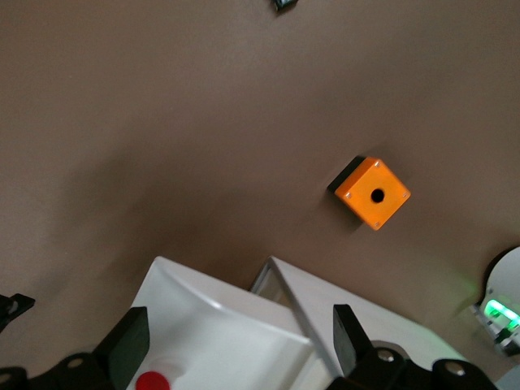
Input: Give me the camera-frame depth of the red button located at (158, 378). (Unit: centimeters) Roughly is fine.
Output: It's roughly 34 centimeters from the lens.
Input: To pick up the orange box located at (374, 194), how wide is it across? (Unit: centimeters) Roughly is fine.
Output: Something like 10 centimeters.
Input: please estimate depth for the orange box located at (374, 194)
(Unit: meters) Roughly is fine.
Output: The depth is 0.45 meters.
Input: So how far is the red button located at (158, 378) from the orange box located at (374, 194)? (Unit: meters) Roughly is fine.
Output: That's roughly 0.36 meters.
